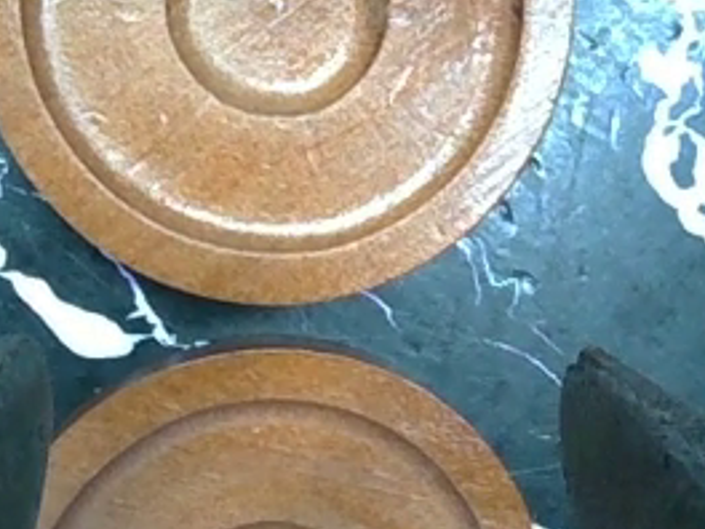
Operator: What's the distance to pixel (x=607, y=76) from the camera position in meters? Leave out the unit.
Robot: 0.229
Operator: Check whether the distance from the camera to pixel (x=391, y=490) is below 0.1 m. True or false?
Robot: False
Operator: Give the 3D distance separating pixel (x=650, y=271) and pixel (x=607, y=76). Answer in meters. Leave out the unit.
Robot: 0.041
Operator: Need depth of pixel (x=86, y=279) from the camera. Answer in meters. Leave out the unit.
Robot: 0.216
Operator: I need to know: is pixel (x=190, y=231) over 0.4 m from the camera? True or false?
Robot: False
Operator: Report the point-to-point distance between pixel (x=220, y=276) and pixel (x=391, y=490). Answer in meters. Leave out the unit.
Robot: 0.054
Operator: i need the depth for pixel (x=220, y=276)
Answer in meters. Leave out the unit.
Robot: 0.210
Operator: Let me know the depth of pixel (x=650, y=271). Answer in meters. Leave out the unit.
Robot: 0.238
